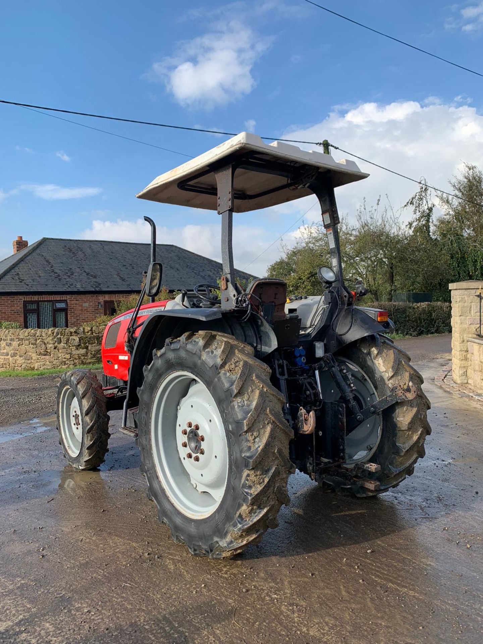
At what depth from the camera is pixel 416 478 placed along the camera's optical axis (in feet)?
15.6

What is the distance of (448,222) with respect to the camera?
3062cm

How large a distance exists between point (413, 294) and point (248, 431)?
79.7 ft

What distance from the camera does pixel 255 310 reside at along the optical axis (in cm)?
358

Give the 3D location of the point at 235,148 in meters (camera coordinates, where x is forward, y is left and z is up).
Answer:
(3.11, 0.03, 1.07)

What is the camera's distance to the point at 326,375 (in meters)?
4.04

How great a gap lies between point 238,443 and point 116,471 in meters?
2.77

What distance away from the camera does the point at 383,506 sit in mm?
4039

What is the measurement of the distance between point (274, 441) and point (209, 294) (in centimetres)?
215

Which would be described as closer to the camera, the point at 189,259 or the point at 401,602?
the point at 401,602

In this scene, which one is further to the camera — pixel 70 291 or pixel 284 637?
pixel 70 291

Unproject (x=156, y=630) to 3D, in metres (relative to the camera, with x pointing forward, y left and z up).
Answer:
(2.50, 0.42, -1.53)

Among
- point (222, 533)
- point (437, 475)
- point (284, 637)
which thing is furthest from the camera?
point (437, 475)

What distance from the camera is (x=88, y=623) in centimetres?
257

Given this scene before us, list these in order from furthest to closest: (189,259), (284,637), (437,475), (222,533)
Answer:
(189,259) > (437,475) > (222,533) > (284,637)

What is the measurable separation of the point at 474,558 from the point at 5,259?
1157 inches

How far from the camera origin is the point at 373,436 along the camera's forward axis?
3.90 m

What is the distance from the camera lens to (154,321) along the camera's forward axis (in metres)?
3.87

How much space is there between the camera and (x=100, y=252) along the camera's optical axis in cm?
2828

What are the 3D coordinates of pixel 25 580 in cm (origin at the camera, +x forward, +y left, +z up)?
(304, 130, -156)

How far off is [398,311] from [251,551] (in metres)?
21.2

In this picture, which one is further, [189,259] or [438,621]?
[189,259]

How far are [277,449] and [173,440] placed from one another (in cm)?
111
